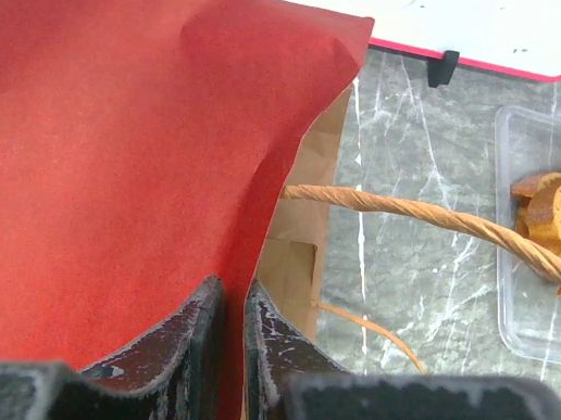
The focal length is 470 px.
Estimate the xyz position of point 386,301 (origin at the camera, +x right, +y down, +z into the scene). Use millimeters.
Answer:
(86, 75, 389)

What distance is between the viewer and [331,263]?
1.258ft

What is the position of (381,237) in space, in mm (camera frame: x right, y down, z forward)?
(85, 24, 406)

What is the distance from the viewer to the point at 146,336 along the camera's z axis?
93mm

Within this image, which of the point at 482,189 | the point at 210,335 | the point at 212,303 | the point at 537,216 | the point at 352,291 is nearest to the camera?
the point at 210,335

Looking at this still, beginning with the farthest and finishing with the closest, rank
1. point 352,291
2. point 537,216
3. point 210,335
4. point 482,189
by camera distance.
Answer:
point 482,189, point 537,216, point 352,291, point 210,335

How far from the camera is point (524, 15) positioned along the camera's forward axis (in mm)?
447

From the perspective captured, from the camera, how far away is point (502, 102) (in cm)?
50.2

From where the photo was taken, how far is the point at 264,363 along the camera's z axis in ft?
0.259

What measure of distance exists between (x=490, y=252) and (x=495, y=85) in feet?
0.607

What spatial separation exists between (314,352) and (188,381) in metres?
0.027

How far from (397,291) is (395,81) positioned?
8.09 inches

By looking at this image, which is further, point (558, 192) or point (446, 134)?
point (446, 134)

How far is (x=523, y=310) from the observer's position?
42.8 cm

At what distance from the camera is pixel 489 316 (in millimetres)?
415

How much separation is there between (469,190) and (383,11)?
181 mm

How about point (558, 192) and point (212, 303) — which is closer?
point (212, 303)

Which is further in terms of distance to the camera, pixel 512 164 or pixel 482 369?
pixel 512 164

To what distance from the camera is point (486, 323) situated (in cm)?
41.2

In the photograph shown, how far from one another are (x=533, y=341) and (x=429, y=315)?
10.4 cm

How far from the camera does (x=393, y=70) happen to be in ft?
1.542

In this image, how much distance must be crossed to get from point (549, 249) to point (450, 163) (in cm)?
11.3

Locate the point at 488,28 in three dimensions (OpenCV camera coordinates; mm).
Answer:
(191, -167, 449)
